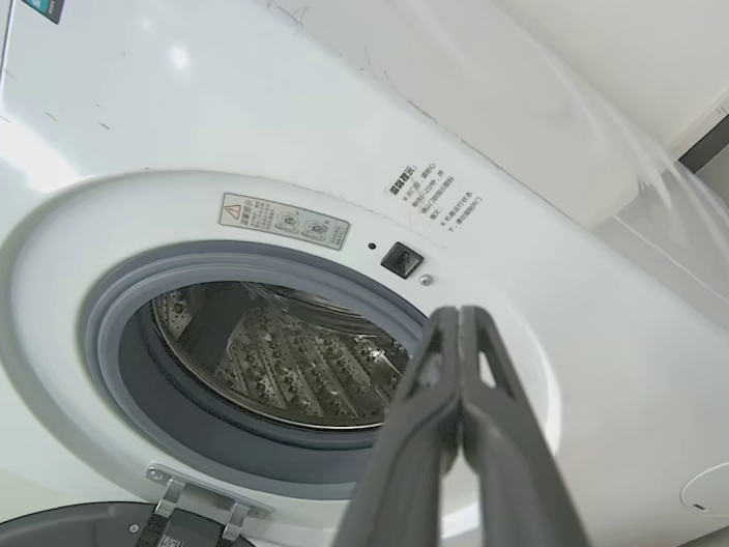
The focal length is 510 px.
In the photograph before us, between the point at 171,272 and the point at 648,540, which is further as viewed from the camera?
the point at 648,540

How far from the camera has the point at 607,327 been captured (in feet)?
1.07

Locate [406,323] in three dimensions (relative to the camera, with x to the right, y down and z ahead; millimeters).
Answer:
(32, 37, 384)

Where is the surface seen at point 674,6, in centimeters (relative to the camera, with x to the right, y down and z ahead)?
(45.4, -39.8, 69.0)

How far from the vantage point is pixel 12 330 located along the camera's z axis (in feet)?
1.55

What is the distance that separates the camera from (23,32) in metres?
0.29

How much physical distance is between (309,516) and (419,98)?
51.3 centimetres

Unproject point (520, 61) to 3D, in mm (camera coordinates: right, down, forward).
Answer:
(160, -219, 511)

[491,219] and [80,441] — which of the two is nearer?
[491,219]

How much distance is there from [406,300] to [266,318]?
536 mm

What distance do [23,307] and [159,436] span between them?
17.7cm

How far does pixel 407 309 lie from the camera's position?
381 millimetres

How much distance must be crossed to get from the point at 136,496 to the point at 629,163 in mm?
650

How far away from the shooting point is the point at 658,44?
0.73m

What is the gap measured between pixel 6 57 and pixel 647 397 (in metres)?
0.46

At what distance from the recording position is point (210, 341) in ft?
2.26

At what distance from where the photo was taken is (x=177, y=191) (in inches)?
13.76

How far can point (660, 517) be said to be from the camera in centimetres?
46.5

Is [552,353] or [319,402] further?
[319,402]

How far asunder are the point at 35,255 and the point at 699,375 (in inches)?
19.55

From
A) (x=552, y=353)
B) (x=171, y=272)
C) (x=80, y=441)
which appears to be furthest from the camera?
(x=80, y=441)

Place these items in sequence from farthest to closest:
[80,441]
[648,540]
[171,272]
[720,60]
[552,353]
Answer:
[720,60] > [80,441] > [648,540] > [171,272] > [552,353]

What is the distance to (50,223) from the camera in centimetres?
38.2
